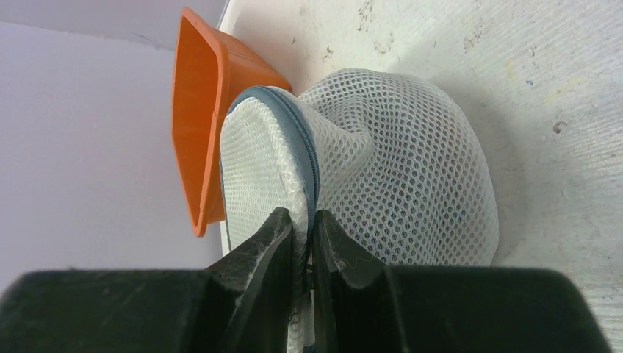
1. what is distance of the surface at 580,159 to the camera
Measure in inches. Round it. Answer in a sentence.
The z-distance from the camera to the surface at 580,159 is 6 inches.
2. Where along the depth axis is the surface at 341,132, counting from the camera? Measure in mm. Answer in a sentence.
The distance from the camera to the surface at 341,132 is 150 millimetres.
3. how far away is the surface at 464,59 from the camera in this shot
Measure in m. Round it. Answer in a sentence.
Along the camera's viewing axis, the surface at 464,59 is 0.21 metres out.
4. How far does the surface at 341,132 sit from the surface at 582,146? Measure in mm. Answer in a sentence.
The distance of the surface at 582,146 from the surface at 341,132 is about 123 millimetres.
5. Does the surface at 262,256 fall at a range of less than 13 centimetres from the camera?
Yes
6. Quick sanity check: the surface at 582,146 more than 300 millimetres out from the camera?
No
